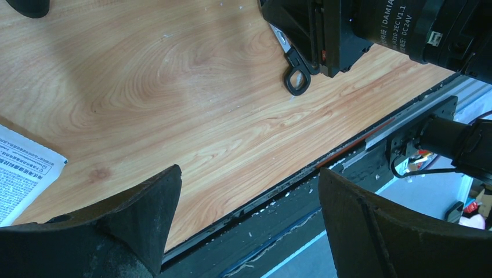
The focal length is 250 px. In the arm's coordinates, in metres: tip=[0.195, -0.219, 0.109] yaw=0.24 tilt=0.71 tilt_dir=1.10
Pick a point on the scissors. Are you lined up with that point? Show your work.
Scissors: at (299, 66)
Where the gripper would land if lowered vertically: (193, 124)
Gap right in the image ~ 0.117 m
Gap up in the image ~ 0.048 m
Image right, in the arm's axes = (cos(yaw), sin(yaw)) = (cos(0.24), sin(0.24)) = (0.971, 0.238)
Image up, in the arm's axes = (-sin(yaw), cos(yaw)) = (-0.238, 0.971)
Move = gap right * image right + gap up * image up = 0.117 * (0.971, 0.238) + 0.048 * (-0.238, 0.971) = (0.102, 0.074) m
Target = tip + move = (0.195, -0.219) + (0.102, 0.074) = (0.297, -0.145) m
Length of the move = sqrt(0.102**2 + 0.074**2) = 0.126 m
Lined up (within 0.02 m)? 0.126 >= 0.02, so no
